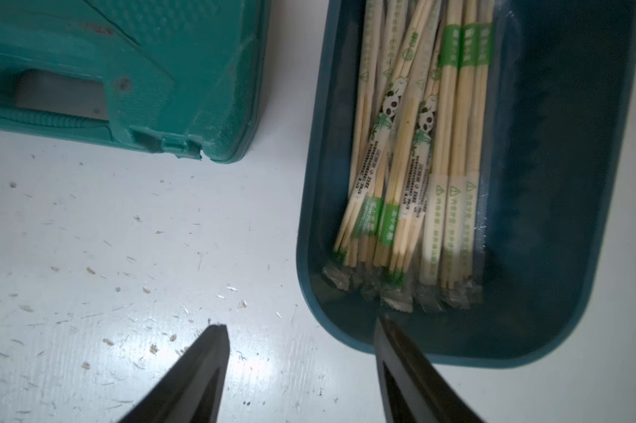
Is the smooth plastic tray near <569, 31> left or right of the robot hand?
right

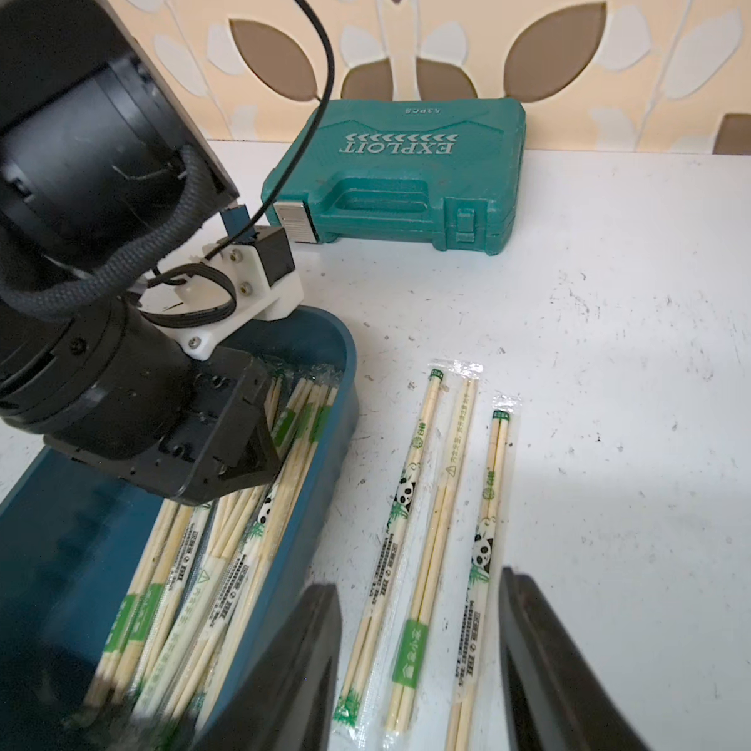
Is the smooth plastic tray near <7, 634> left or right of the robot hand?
left

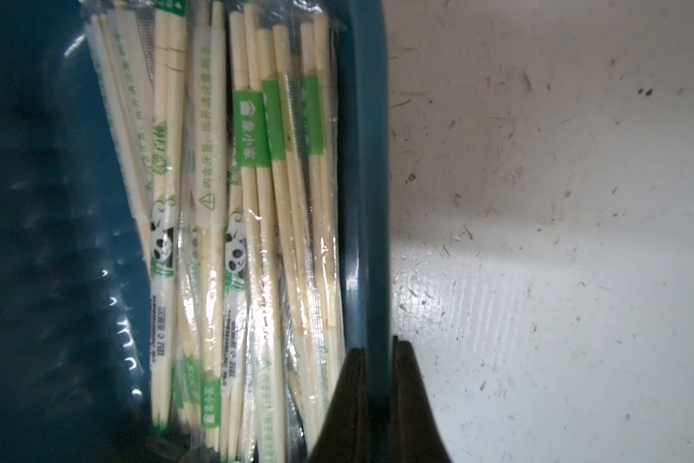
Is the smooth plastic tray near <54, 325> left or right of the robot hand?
left

